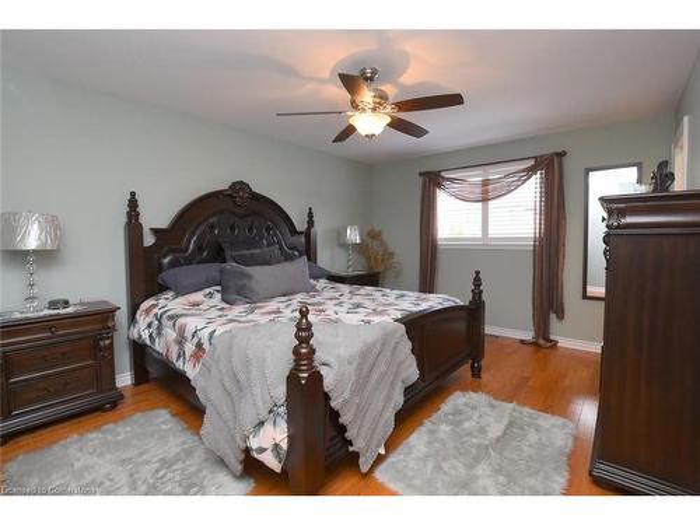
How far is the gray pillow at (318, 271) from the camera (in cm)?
391.3
